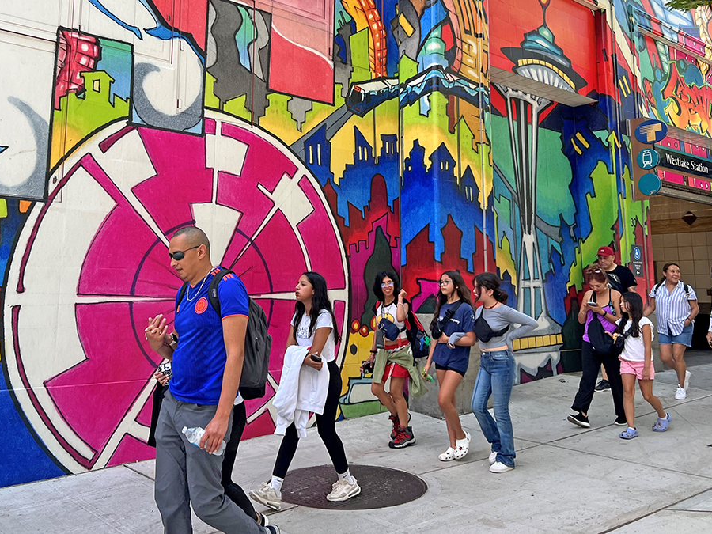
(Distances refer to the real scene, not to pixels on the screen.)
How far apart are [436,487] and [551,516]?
0.92 m

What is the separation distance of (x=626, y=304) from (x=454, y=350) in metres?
2.14

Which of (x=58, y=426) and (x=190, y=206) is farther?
(x=190, y=206)

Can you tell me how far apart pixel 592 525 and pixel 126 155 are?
4.83 metres

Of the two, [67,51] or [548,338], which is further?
[548,338]

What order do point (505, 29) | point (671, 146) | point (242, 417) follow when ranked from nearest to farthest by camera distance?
point (242, 417), point (505, 29), point (671, 146)

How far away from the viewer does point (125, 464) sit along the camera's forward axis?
5167mm

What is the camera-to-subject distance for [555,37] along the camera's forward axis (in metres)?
9.61

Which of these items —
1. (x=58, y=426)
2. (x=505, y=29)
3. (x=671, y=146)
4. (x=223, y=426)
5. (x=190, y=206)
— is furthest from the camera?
(x=671, y=146)

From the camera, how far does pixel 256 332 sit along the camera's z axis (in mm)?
3185

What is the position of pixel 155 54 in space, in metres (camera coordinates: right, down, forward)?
(-1.99, -2.11, 5.65)

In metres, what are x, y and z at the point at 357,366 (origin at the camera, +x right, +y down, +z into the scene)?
(0.02, 1.20, 7.02)

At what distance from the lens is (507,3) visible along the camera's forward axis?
8.96 meters

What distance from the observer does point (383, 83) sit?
7702 millimetres

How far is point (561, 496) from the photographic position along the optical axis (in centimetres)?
442

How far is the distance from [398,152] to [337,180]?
1119 millimetres

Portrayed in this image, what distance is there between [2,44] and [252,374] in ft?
12.6

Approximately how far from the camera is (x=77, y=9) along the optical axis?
5194 millimetres

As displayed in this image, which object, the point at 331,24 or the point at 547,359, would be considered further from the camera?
the point at 547,359

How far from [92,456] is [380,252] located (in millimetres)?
4037

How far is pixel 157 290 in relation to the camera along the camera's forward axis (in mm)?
5507

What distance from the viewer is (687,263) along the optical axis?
14538mm

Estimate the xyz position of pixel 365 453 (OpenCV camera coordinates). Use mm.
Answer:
(89, 1802, 5628)
